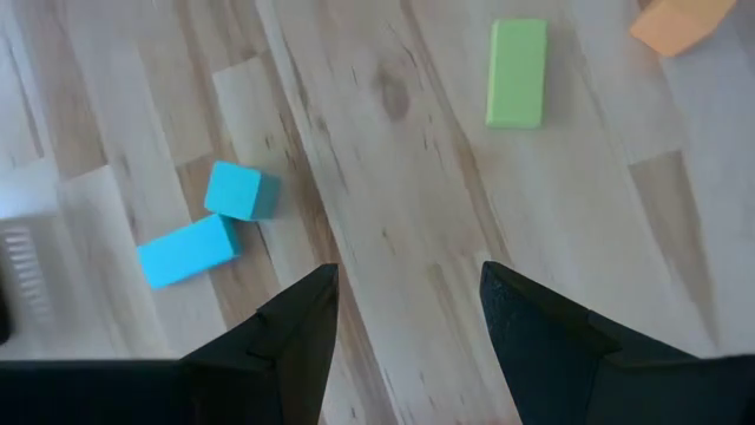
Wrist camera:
<question>Held up as a printed transparency and seen from its printed side, which side of the orange block near (678, 24) would the green bar be on, right or left?
A. right
B. left</question>
<answer>B</answer>
<question>After a vertical flip (top swapped with bottom), which half of the image would the green bar be in, left or right?
A. left
B. right</question>
<answer>B</answer>
<question>Which way should the orange block near (678, 24) be pushed to move it toward the middle of the photo, right or left?
A. right
B. left</question>
<answer>B</answer>
